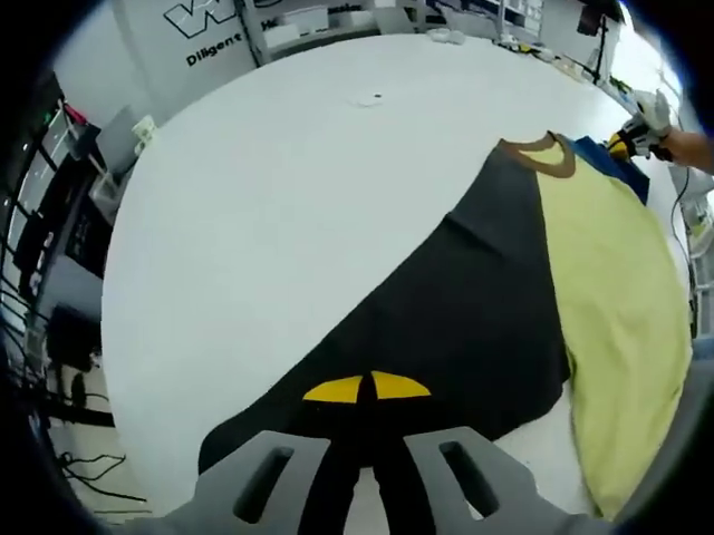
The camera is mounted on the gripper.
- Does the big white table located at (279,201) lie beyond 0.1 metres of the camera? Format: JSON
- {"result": true}
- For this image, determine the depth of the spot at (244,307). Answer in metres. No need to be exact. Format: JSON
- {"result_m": 0.15}
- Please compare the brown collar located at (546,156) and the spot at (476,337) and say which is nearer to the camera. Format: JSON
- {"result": "spot at (476,337)"}
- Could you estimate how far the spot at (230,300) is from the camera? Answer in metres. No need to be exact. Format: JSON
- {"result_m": 0.15}
